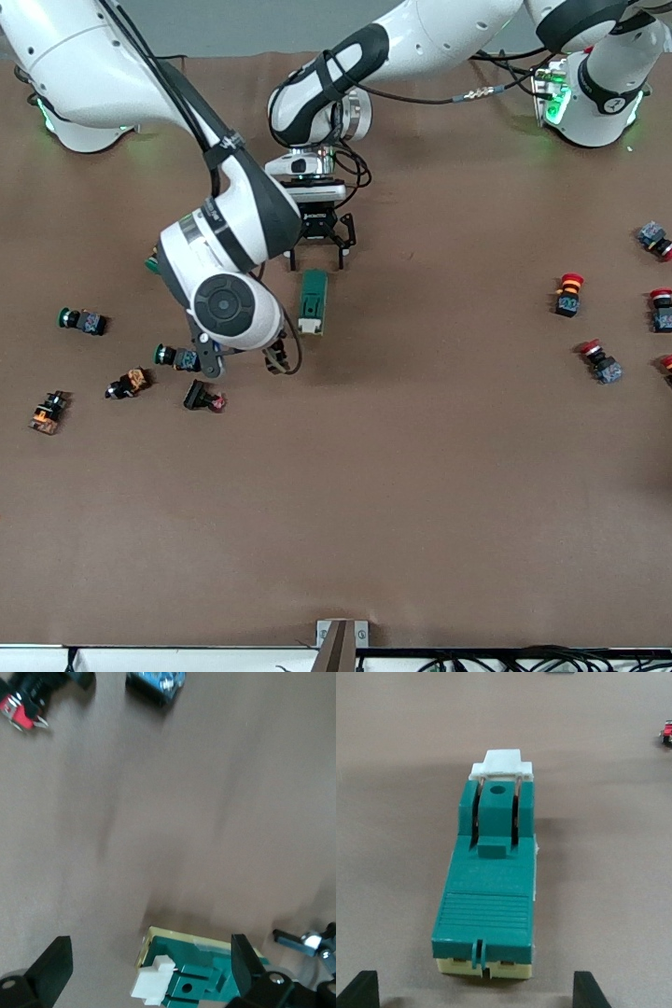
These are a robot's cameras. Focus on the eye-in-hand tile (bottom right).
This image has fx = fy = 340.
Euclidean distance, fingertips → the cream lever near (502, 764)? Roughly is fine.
13 cm in a straight line.
